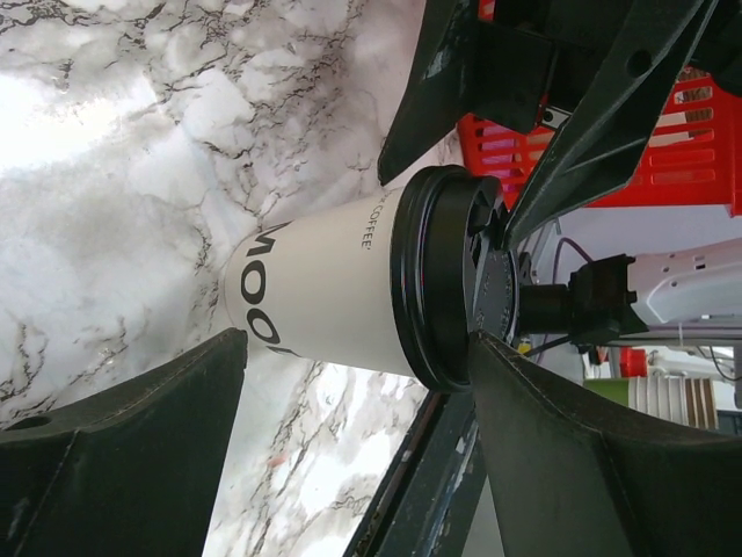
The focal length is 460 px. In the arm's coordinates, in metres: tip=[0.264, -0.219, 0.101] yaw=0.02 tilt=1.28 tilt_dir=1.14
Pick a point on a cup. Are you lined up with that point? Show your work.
Cup: at (379, 283)
Where the gripper would land, going straight down: (190, 345)
Error right in the image ≈ 0.006 m
Error up in the image ≈ 0.019 m
Image right, in the arm's axes = (cos(yaw), sin(yaw)) = (cos(0.02), sin(0.02)) = (1.000, 0.020)
Image up, in the arm's axes = (-sin(yaw), cos(yaw)) = (-0.020, 1.000)
Move = error right * image right + error up * image up = 0.006 * (1.000, 0.020) + 0.019 * (-0.020, 1.000) = (0.006, 0.019) m
Goal = tip + move = (0.264, -0.219) + (0.006, 0.019) = (0.270, -0.200) m
Distance to move = sqrt(0.006^2 + 0.019^2) = 0.01992 m
Lined up (within 0.02 m)? 0.01992 < 0.02, so yes
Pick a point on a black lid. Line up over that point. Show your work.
Black lid: at (455, 287)
Where the gripper would land, going straight down: (190, 345)
Error right in the image ≈ 0.013 m
Error up in the image ≈ 0.017 m
Image right, in the arm's axes = (cos(yaw), sin(yaw)) = (cos(0.02), sin(0.02)) = (1.000, 0.020)
Image up, in the arm's axes = (-sin(yaw), cos(yaw)) = (-0.020, 1.000)
Move = error right * image right + error up * image up = 0.013 * (1.000, 0.020) + 0.017 * (-0.020, 1.000) = (0.013, 0.017) m
Goal = tip + move = (0.264, -0.219) + (0.013, 0.017) = (0.277, -0.202) m
Distance to move = sqrt(0.013^2 + 0.017^2) = 0.021 m
Lined up already (within 0.02 m)? 0.021 >= 0.02, so no
